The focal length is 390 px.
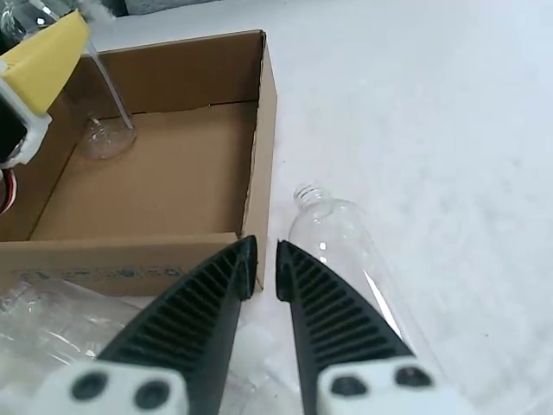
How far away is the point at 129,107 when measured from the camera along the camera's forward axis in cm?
34.6

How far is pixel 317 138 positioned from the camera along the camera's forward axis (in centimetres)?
30.3

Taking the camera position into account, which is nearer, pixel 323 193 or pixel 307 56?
pixel 323 193

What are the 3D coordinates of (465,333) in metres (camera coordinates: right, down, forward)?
(0.092, 0.064, 0.198)

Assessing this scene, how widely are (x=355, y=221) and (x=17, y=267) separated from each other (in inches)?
7.85

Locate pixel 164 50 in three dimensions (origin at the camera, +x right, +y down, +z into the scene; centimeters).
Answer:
(-9.1, -11.9, 29.6)

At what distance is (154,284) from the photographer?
0.736 feet

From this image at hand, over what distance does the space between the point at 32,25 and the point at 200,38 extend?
107mm

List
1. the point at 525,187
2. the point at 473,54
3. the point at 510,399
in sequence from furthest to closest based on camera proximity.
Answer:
the point at 473,54, the point at 525,187, the point at 510,399

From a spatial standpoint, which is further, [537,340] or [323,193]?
[323,193]

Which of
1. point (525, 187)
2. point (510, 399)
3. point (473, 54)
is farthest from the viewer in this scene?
point (473, 54)

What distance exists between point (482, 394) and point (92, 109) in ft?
1.16

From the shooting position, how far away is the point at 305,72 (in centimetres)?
36.0

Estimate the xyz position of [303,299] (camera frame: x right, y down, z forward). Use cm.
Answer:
(0.5, 2.6, 11.1)

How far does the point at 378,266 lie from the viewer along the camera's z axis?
228 millimetres

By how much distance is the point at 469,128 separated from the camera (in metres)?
0.29

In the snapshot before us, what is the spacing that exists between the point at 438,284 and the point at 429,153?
0.10 metres

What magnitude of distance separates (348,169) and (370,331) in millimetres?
193

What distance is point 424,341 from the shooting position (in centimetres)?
19.9

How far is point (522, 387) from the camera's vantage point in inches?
7.08

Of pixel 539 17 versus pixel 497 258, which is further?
pixel 539 17

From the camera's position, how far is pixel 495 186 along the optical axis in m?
0.25

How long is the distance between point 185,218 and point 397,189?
0.486 feet
